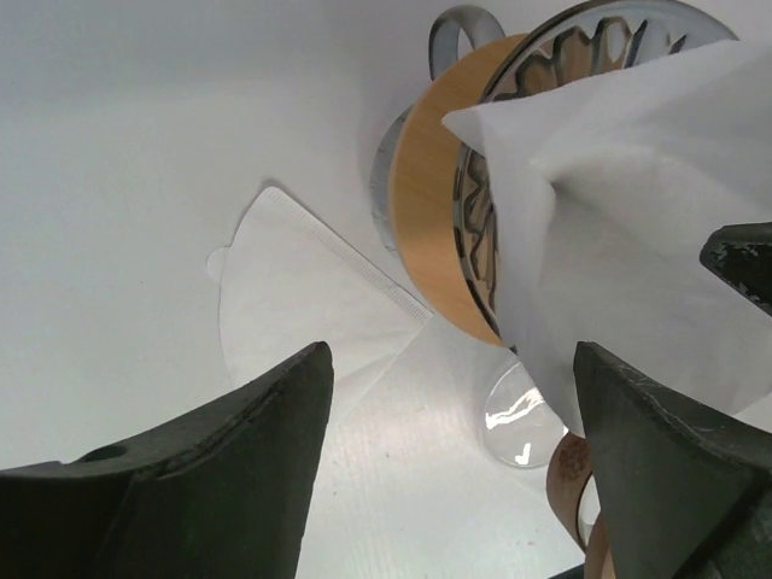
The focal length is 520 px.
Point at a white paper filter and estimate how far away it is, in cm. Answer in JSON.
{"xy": [691, 144], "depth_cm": 13.1}
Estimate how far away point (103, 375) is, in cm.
25.8
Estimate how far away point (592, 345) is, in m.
0.138
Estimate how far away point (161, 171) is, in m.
0.249
